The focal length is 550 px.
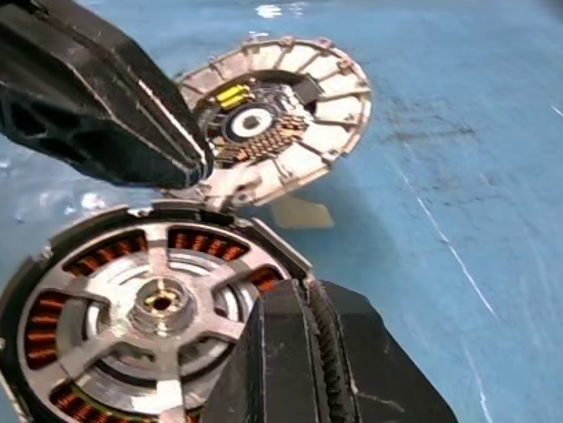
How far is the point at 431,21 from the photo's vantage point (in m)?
0.44

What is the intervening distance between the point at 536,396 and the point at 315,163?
0.351 ft

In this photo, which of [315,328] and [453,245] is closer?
[315,328]

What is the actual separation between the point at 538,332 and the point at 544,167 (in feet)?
0.39

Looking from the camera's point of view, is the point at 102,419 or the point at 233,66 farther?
the point at 233,66

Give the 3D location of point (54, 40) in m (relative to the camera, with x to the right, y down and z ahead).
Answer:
(-0.048, -0.036, 0.114)

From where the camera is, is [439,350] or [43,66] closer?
[43,66]

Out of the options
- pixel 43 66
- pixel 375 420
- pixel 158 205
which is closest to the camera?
pixel 375 420

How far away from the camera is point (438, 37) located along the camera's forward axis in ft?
1.34

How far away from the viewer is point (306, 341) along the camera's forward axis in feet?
0.26

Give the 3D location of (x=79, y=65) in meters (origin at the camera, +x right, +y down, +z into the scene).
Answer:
(-0.042, -0.030, 0.111)

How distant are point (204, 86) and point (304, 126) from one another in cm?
5.3

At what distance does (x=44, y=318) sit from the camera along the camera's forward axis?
146 mm

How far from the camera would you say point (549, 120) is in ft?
1.08

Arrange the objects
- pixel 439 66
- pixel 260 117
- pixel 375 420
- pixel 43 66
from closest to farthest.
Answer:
pixel 375 420 → pixel 43 66 → pixel 260 117 → pixel 439 66

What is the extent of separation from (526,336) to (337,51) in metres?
0.13

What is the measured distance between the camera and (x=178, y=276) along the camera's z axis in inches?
6.50

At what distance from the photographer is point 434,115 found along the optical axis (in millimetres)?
321

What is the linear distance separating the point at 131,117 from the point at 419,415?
3.05 inches

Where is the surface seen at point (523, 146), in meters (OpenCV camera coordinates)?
(0.130, -0.034, 0.305)

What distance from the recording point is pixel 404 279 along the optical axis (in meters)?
0.22

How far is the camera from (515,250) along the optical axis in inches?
9.36

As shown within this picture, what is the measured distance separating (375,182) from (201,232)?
11.4cm
